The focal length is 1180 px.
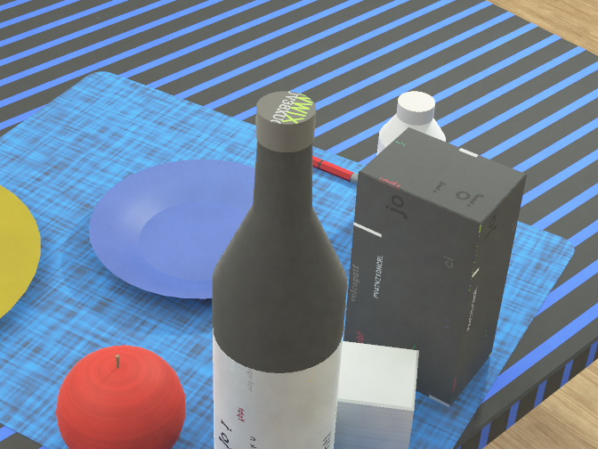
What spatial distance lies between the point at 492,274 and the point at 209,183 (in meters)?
0.309

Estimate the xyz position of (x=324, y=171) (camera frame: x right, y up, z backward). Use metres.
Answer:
(0.023, 0.048, -1.055)

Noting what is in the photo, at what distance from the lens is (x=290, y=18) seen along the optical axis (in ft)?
4.179

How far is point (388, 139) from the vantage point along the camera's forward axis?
951 millimetres

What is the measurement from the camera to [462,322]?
31.01 inches

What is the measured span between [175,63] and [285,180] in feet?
2.035

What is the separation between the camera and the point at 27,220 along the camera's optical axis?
3.162ft

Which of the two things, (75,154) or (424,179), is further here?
(75,154)

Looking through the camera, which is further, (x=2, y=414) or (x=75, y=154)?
(x=75, y=154)

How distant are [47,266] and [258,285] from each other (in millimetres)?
363

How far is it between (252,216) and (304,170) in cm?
4.4

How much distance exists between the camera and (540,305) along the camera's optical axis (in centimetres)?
92.9

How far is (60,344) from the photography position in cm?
87.6

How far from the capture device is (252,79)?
3.851ft

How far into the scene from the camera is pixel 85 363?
761 millimetres

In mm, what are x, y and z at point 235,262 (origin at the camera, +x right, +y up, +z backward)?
(-34, -20, -636)
